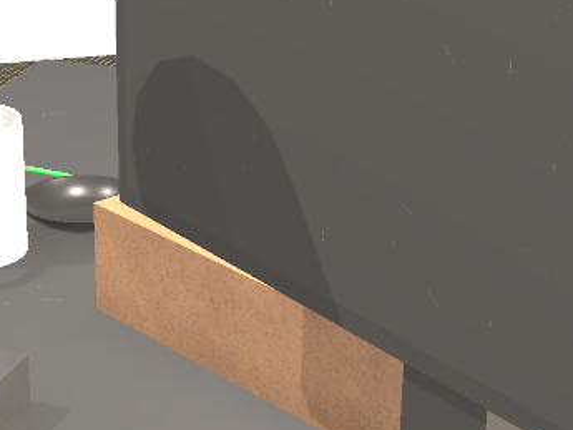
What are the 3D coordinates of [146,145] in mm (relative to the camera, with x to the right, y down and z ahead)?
(-73, -36, 878)

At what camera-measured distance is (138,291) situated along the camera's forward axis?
1057 millimetres

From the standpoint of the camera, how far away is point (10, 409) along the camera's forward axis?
951mm

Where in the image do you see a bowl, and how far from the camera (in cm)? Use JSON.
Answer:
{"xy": [68, 201], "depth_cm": 125.2}

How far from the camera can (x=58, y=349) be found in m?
1.04

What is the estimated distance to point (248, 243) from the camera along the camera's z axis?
2.701ft

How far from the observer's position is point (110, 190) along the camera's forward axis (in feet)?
4.12

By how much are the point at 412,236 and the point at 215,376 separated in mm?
322

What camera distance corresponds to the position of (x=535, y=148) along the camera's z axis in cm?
64.9

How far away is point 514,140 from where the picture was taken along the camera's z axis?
0.66m

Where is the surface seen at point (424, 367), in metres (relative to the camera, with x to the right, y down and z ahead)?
(0.061, 0.068, 0.736)

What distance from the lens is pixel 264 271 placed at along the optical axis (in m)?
0.82
